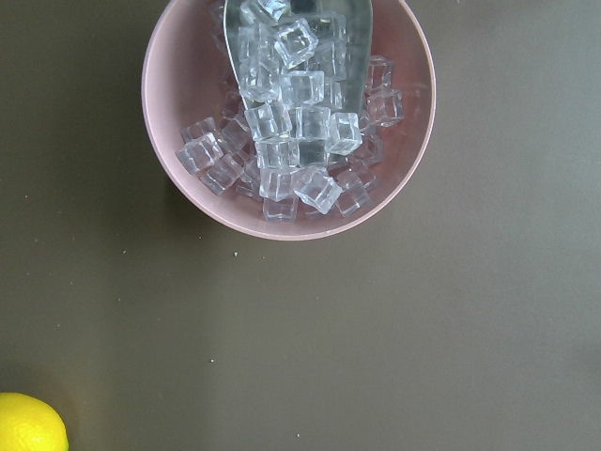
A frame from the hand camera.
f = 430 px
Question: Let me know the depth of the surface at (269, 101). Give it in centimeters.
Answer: Somewhere near 29.9 cm.

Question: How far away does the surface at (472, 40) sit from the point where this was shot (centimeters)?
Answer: I'd estimate 39.4 cm.

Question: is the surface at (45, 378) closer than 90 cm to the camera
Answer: yes

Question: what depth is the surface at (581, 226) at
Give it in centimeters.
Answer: About 40.6 cm from the camera.

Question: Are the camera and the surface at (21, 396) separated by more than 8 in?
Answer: yes

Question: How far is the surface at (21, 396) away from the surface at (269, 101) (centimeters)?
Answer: ~32.0 cm

